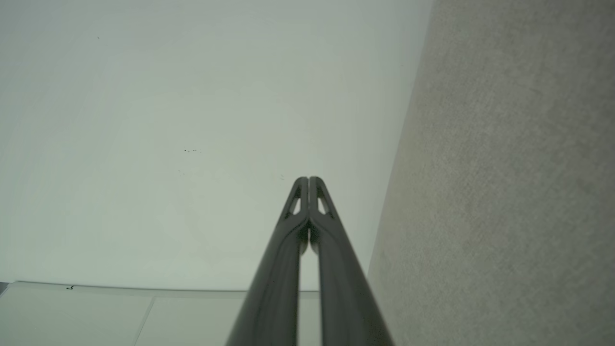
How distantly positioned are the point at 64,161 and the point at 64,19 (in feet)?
1.251

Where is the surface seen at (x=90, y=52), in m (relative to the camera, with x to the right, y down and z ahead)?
(-0.499, -0.272, 0.517)

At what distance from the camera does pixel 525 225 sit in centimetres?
14.4

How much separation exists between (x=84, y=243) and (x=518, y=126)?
1.210 meters

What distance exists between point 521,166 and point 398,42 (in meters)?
0.432

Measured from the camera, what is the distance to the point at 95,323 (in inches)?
30.74

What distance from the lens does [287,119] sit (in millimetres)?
587

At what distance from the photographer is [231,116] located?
59.0cm

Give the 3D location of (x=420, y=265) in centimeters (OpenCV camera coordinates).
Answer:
(14.0, 11.8, 28.3)

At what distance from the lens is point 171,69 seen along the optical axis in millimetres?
536

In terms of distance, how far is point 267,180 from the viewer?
27.21 inches

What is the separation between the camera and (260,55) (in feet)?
1.674

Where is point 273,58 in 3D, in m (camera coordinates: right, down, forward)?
(-0.072, -0.244, 0.513)

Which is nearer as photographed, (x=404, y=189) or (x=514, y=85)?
(x=514, y=85)

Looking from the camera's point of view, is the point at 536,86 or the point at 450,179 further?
the point at 450,179

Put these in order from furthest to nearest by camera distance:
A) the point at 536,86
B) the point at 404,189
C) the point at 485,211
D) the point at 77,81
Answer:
the point at 77,81
the point at 404,189
the point at 485,211
the point at 536,86

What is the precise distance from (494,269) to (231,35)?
568mm

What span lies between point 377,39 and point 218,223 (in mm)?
702

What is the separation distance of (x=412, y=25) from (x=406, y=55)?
58 millimetres

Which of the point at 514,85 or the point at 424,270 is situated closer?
the point at 514,85

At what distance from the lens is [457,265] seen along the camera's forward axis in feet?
0.692

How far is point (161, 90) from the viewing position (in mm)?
561

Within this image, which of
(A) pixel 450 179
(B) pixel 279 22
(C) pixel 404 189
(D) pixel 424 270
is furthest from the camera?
(B) pixel 279 22
